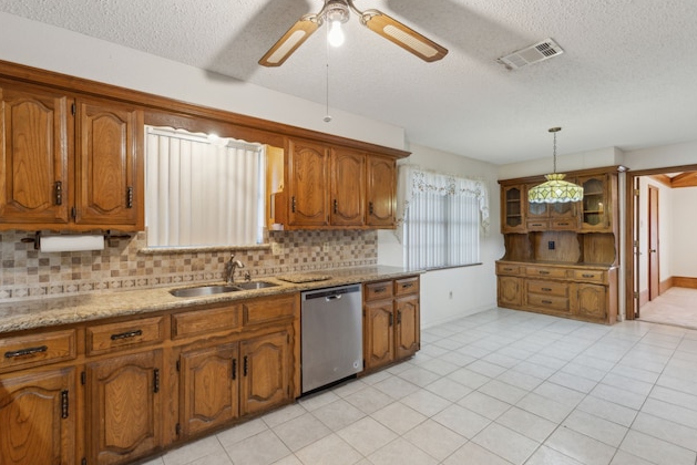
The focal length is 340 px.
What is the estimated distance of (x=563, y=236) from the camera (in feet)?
17.9

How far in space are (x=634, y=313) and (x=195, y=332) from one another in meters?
5.90

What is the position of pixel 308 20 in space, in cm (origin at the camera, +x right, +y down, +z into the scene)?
(-17, -90, 143)

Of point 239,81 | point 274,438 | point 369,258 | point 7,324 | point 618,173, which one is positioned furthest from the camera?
point 618,173

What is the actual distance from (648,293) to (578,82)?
5.42 m

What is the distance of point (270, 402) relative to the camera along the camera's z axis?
2.45 metres

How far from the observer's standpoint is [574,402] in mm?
2628

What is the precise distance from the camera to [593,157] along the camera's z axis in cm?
487

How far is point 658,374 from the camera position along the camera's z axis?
10.2 ft

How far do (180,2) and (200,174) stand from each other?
1.30 meters

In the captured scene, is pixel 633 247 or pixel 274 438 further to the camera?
pixel 633 247

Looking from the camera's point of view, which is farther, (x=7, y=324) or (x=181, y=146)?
(x=181, y=146)

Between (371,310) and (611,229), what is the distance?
3.95m

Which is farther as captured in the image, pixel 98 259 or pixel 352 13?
pixel 98 259

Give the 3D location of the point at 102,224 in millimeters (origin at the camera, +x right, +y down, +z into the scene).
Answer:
(-1511, -51, 2072)

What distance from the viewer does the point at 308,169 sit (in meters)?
2.99

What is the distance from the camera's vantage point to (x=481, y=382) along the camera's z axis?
9.77 ft

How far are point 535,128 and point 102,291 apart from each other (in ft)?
14.5

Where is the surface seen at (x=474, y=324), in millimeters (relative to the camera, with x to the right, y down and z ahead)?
(1768, 1294, 4732)

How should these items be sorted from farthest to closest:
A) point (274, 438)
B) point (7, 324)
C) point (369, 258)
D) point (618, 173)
1. point (618, 173)
2. point (369, 258)
3. point (274, 438)
4. point (7, 324)

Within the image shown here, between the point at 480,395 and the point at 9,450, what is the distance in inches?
115

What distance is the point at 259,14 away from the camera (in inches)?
73.0

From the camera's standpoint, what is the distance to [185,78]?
2400mm
